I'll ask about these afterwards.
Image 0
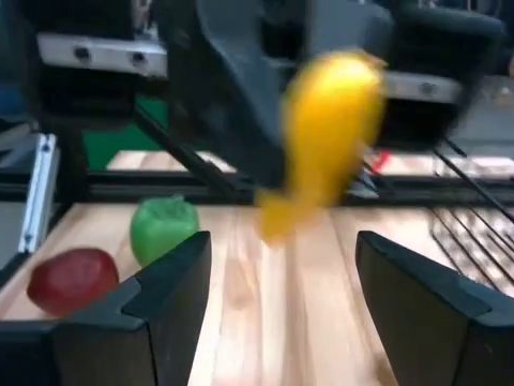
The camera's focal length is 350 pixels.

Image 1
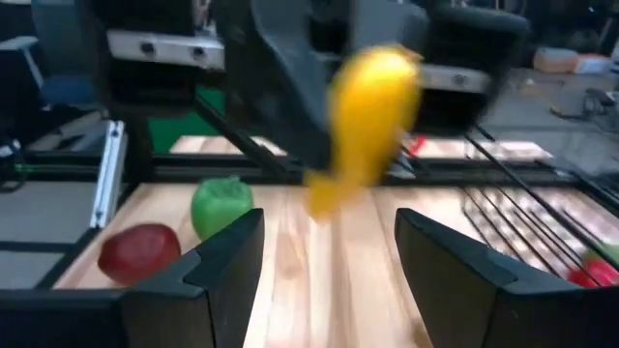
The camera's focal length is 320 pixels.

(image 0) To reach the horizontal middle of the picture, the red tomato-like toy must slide right.
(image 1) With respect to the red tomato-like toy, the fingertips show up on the right side of the frame.
